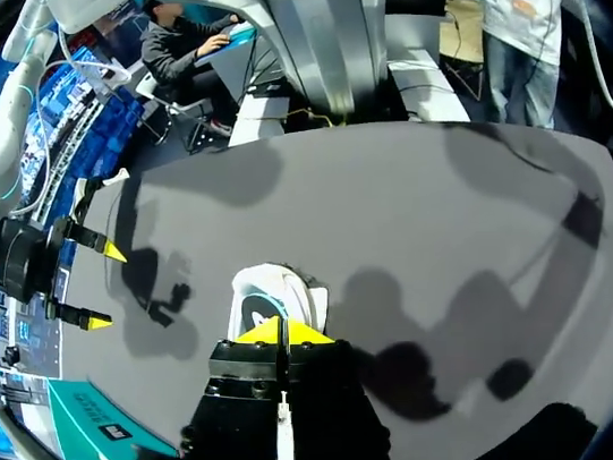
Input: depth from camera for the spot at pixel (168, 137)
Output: 76.8 in
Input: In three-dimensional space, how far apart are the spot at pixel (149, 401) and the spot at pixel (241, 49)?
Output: 47.9 in
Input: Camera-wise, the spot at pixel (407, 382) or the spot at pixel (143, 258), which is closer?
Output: The spot at pixel (407, 382)
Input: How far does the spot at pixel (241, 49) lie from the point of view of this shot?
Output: 31.2 in
